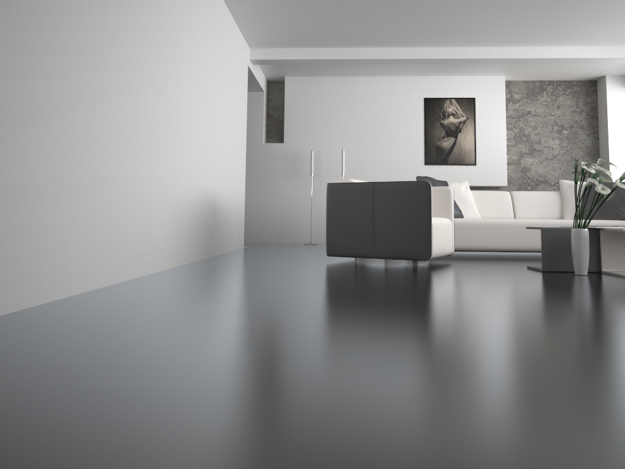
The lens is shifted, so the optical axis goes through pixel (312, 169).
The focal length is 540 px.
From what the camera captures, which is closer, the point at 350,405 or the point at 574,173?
the point at 350,405

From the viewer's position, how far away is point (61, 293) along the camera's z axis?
229cm

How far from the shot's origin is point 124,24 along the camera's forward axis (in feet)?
9.59

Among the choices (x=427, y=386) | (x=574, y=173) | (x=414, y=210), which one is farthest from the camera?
(x=414, y=210)

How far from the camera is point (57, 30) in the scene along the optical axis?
224 centimetres

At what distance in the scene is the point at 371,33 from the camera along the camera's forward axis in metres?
6.20

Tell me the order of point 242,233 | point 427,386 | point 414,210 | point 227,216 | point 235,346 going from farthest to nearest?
point 242,233
point 227,216
point 414,210
point 235,346
point 427,386

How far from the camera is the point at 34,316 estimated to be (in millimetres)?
1886

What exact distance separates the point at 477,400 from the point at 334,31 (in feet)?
18.0

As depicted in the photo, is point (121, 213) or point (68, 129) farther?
point (121, 213)

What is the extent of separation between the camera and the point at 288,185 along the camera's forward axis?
26.1 ft

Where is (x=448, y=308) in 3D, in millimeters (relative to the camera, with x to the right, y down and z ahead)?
(547, 556, 2154)

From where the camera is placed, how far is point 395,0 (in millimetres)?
5280

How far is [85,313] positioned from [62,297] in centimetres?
43

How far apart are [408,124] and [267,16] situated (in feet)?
10.1

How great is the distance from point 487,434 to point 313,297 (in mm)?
1584

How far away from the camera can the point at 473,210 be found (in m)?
5.83

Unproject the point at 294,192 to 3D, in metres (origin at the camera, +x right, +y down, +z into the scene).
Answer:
(-0.27, 0.33, 7.94)

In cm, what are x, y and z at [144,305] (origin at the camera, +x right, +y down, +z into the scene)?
(-67, 54, 214)

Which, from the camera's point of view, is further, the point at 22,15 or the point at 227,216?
the point at 227,216

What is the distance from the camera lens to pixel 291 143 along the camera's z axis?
801cm

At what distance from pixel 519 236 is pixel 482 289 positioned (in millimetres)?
2813

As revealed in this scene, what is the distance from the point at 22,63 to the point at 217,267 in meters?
2.17
